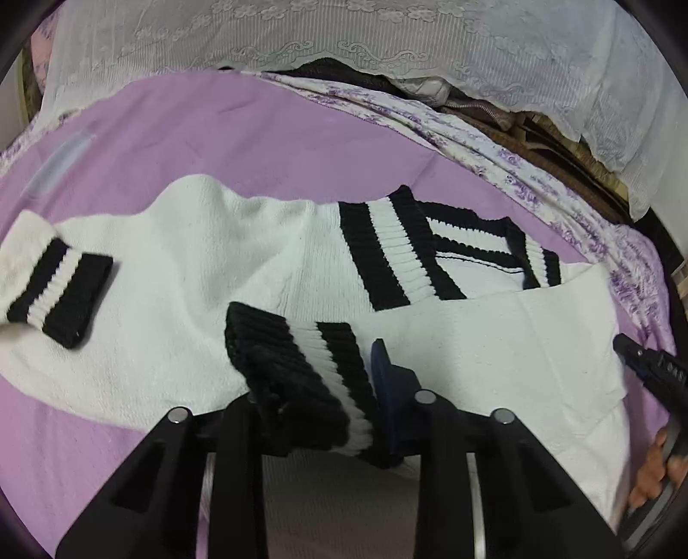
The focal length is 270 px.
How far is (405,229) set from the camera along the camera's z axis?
190mm

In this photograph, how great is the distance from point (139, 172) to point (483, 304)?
0.299m

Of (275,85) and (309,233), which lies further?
(275,85)

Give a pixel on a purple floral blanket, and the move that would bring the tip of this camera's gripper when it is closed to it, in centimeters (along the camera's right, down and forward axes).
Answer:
(537,181), offset (28.7, -18.4, 15.6)

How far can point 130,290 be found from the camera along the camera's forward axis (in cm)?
11.3

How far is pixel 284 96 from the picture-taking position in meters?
0.298

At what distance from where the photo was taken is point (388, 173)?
23.4 centimetres

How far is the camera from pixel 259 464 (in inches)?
2.42

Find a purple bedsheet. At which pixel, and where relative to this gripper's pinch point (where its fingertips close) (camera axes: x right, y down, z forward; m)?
(216, 130), offset (-0.133, -0.199, 0.096)

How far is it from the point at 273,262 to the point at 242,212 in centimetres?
4.0

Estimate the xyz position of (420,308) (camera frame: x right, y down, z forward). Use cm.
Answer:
(4.6, 1.5, 14.9)

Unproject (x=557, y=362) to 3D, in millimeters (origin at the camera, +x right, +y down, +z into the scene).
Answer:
(162, 59, 142)

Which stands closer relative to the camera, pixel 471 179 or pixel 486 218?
pixel 486 218

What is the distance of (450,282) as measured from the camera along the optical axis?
17.1 centimetres

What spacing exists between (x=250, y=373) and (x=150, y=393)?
61 mm

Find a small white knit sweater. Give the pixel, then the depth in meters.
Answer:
(240, 259), 0.135 meters

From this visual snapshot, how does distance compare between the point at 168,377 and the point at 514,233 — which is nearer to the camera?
the point at 168,377

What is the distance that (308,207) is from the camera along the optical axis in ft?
0.578

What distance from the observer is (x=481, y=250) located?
0.199 metres

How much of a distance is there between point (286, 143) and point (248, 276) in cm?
16.7
